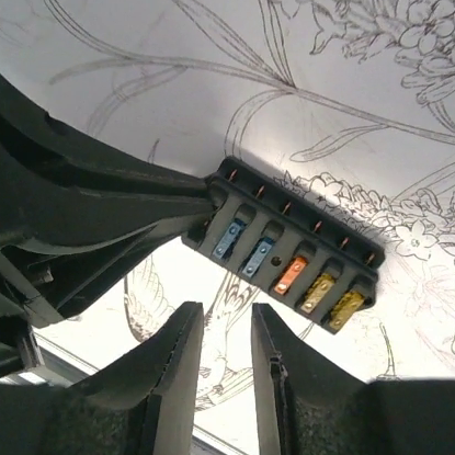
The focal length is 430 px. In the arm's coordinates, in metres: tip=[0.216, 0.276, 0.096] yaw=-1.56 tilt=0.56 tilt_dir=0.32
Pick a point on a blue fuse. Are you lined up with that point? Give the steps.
Blue fuse: pixel (235, 229)
Where the gripper would land: (249, 248)
Gap right in the picture ≈ -0.007 m
Gap up in the picture ≈ 0.010 m
Picture right, in the arm's axes = (cos(yaw), sin(yaw)) = (cos(-1.56), sin(-1.56)) = (0.011, -1.000)
Picture up, in the arm's axes = (-sin(yaw), cos(yaw)) = (1.000, 0.011)
Move = gap right × picture right + gap up × picture up = -0.007 × (0.011, -1.000) + 0.010 × (1.000, 0.011) = (0.010, 0.007) m
Target = tip + move = (0.216, 0.276) + (0.010, 0.007) = (0.226, 0.283) m
Length of the move = √(0.010² + 0.007²) = 0.012 m
Lined up (within 0.02 m)? 0.012 < 0.02, so yes
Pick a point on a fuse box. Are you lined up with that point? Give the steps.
Fuse box: pixel (266, 235)
Where the gripper would land: (249, 248)
Gap right in the picture ≈ 0.008 m
Gap up in the picture ≈ 0.007 m
Picture right, in the arm's axes = (cos(yaw), sin(yaw)) = (cos(-1.56), sin(-1.56)) = (0.011, -1.000)
Picture up, in the arm's axes = (-sin(yaw), cos(yaw)) = (1.000, 0.011)
Move = gap right × picture right + gap up × picture up = 0.008 × (0.011, -1.000) + 0.007 × (1.000, 0.011) = (0.007, -0.008) m
Target = tip + move = (0.216, 0.276) + (0.007, -0.008) = (0.223, 0.268) m
Length of the move = √(0.007² + (-0.008)²) = 0.011 m
Lined up (within 0.02 m)? 0.011 < 0.02, so yes
